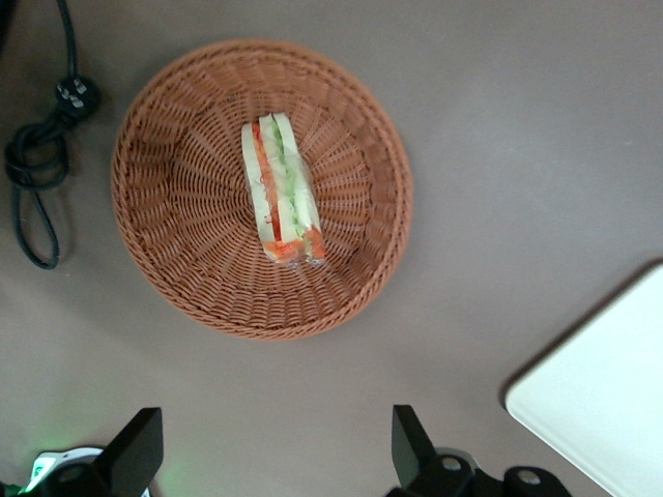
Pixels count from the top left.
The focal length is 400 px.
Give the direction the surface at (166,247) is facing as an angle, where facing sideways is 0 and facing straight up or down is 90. 30°.
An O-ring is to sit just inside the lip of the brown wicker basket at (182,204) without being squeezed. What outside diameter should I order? 273 millimeters.
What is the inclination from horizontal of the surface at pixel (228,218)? 4°.
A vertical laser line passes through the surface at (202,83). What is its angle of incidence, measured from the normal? 61°.
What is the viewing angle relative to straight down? 18°.
